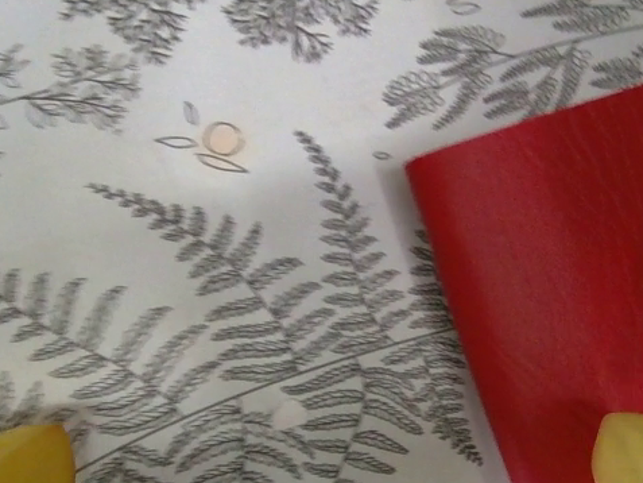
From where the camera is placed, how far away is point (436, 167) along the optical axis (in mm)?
103

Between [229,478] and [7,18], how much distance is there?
0.341 feet

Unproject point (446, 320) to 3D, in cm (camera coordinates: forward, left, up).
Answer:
(11.1, -2.7, -1.7)

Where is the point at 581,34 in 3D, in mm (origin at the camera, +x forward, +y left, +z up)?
(121, -60, 48)

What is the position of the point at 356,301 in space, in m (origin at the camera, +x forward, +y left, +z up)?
(0.109, -0.007, -0.013)

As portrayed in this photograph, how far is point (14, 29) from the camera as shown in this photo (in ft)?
0.354

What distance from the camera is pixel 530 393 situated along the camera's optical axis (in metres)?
0.101

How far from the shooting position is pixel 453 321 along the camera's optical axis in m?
0.103

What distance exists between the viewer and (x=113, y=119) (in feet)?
0.355

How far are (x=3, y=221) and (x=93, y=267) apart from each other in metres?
0.020

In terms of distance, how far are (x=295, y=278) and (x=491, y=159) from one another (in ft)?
0.150

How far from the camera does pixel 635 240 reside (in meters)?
0.105

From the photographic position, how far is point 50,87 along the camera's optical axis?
0.353 feet

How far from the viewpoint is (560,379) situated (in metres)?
0.101

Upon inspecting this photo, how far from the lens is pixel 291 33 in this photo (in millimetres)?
114

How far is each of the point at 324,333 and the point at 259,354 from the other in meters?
0.014

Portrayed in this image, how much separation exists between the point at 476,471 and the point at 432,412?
0.051 ft

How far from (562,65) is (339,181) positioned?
0.059 meters
